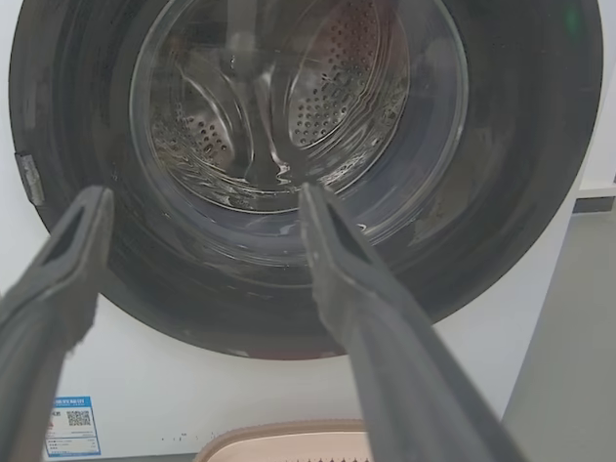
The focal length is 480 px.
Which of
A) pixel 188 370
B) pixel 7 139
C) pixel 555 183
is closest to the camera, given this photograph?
pixel 7 139

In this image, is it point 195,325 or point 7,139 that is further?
point 195,325

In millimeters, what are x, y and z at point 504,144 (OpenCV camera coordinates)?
(171, -78, 456)

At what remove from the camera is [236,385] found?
60.3 cm

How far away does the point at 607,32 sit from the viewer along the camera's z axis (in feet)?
1.504

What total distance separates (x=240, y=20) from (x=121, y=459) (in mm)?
601

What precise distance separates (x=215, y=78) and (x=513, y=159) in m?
0.281

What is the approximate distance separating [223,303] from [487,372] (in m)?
0.373

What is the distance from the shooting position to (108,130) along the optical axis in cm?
40.1

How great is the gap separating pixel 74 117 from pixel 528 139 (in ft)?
1.289

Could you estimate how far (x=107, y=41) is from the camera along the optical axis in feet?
1.167

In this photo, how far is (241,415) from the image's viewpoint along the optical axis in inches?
24.88

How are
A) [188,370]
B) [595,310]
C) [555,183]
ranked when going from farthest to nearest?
[595,310], [188,370], [555,183]

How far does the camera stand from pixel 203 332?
1.638 ft

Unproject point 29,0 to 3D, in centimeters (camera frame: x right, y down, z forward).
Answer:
(-20.7, -17.3, 31.3)

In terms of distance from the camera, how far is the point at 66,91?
36.0cm

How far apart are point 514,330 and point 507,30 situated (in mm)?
381

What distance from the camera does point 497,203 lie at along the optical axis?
480 mm

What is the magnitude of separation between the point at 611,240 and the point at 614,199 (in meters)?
0.236

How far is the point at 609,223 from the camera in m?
1.315

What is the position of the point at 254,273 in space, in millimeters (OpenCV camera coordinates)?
(-56, 44, 503)

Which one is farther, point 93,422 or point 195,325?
point 93,422

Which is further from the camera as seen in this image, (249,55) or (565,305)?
(565,305)
